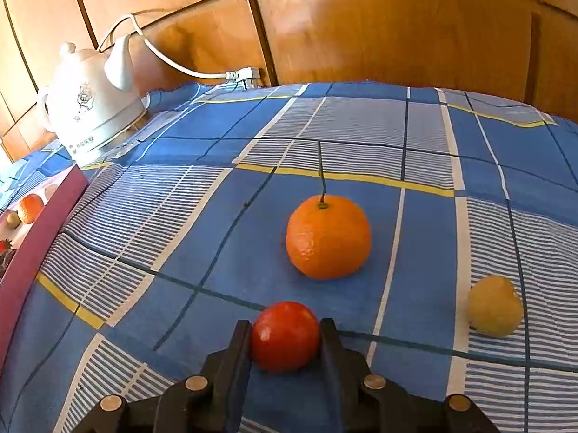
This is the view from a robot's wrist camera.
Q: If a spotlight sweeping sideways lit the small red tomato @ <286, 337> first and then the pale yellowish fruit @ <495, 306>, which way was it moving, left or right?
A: Right
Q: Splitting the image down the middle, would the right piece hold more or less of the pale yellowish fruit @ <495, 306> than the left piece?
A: More
